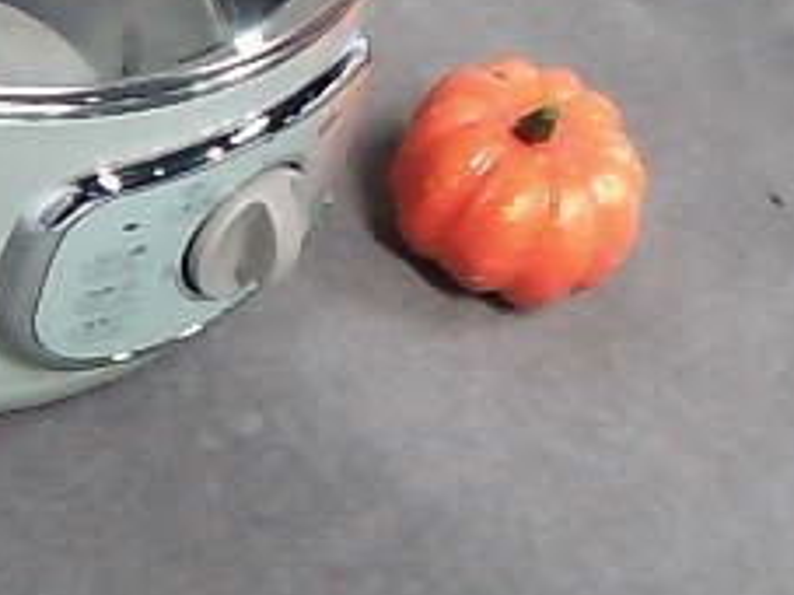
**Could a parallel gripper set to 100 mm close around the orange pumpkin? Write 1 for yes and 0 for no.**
1

